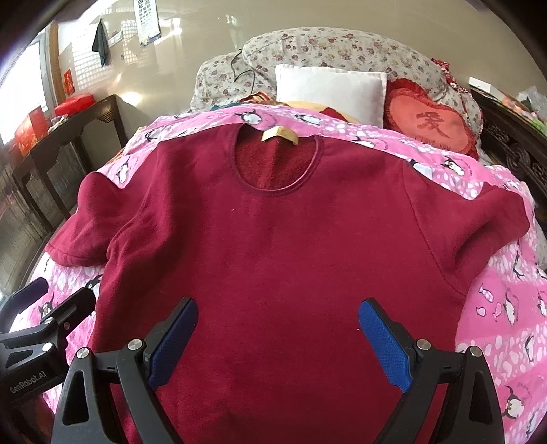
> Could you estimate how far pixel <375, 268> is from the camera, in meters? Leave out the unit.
0.16
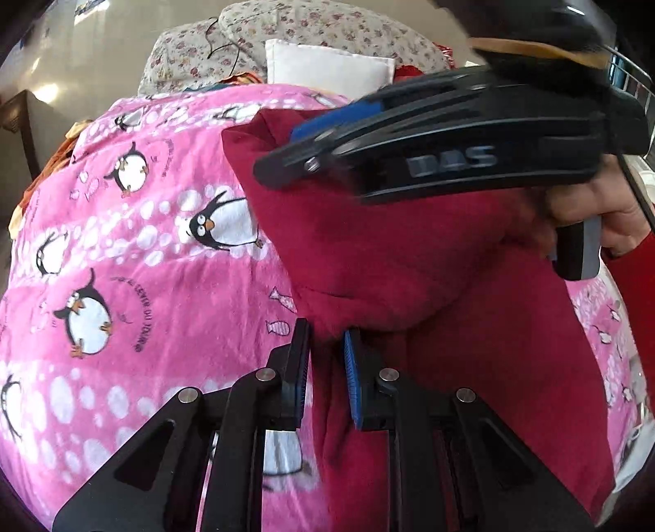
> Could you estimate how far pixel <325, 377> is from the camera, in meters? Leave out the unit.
0.12
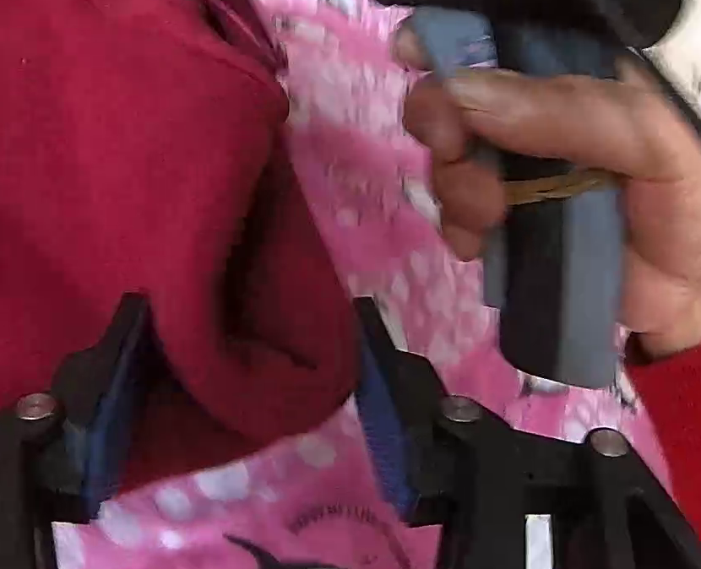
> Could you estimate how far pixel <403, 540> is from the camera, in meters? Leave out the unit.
0.19
